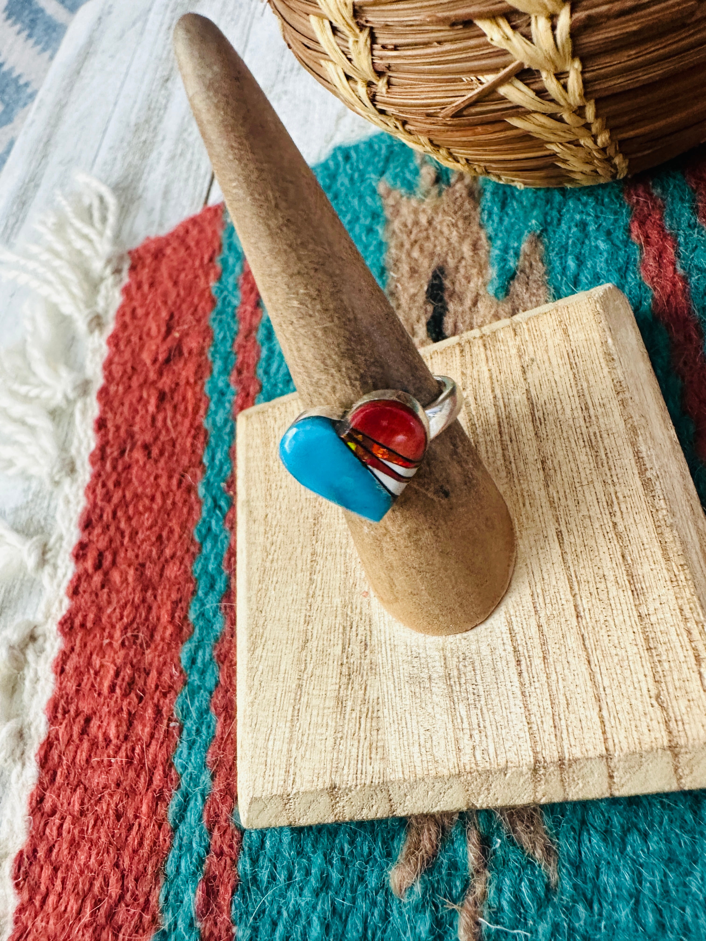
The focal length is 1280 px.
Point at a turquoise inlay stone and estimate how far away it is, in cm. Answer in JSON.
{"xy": [331, 468], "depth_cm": 17.4}
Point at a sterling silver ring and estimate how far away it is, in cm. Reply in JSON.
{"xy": [366, 447], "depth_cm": 17.3}
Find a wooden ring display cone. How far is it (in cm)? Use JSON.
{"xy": [348, 348], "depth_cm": 17.8}
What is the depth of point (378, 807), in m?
0.20
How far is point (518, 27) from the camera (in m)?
0.18
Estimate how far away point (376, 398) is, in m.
0.17
